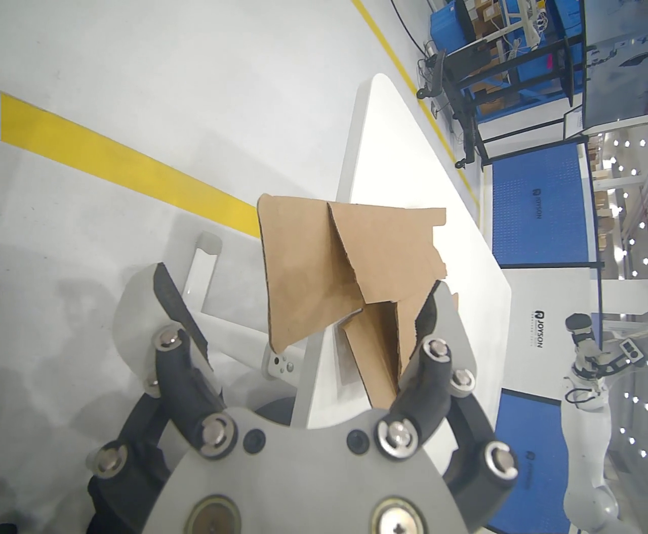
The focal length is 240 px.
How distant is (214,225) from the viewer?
0.728 meters

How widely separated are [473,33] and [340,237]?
11.398 ft

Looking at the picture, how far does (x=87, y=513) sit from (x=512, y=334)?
138.67 inches

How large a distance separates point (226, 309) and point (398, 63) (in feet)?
6.581

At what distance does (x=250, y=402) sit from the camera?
78.9 cm

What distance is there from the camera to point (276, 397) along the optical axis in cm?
85.5

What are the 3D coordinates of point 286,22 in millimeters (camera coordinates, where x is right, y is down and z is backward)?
(-94, -1023, -933)

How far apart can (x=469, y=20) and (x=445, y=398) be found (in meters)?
3.599

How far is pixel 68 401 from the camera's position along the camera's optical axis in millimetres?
484

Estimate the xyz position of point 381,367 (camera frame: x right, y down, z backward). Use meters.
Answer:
(0.055, 0.073, -0.182)

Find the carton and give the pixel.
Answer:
(334, 258)

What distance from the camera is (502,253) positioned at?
292.4 cm

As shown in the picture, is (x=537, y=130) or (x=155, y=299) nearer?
(x=155, y=299)

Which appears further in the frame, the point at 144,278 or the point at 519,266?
the point at 519,266

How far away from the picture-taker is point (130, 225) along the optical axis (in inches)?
22.90

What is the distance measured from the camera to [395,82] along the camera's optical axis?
1575 mm

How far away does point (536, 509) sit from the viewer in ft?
6.614

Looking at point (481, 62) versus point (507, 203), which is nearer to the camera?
point (481, 62)
